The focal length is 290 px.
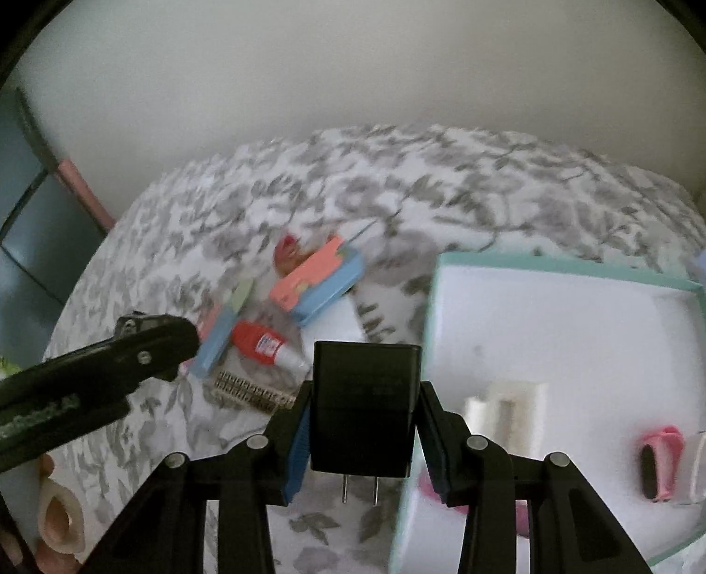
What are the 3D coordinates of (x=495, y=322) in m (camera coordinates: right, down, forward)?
(0.104, 0.024, 0.188)

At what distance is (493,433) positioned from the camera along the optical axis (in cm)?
12.7

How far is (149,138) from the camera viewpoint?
609 millimetres

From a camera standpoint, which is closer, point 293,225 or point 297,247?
point 297,247

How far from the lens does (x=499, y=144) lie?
325 mm

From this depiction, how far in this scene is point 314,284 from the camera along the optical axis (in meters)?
0.195

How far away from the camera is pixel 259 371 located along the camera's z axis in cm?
21.7

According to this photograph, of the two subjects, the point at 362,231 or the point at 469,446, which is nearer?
the point at 469,446

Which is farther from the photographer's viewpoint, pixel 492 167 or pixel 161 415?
pixel 492 167

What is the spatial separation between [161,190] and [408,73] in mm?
617

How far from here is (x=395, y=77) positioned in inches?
14.78

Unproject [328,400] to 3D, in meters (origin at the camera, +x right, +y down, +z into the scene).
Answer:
(-0.009, 0.041, 0.097)

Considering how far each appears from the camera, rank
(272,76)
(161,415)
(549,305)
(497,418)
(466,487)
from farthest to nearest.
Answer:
(272,76)
(161,415)
(549,305)
(497,418)
(466,487)

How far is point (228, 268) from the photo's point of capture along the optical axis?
11.83 inches

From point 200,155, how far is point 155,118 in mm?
205

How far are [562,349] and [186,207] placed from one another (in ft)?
1.856

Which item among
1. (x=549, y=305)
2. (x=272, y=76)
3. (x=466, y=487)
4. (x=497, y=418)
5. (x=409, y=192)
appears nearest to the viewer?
(x=466, y=487)

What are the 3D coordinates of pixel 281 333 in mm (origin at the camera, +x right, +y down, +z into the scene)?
(-60, 38, 232)

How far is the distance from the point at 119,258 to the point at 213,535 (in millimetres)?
537

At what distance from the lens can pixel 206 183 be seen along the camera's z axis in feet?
1.573

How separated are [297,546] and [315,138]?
0.535m

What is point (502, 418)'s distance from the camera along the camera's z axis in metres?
0.129

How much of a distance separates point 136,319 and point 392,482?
0.170 m
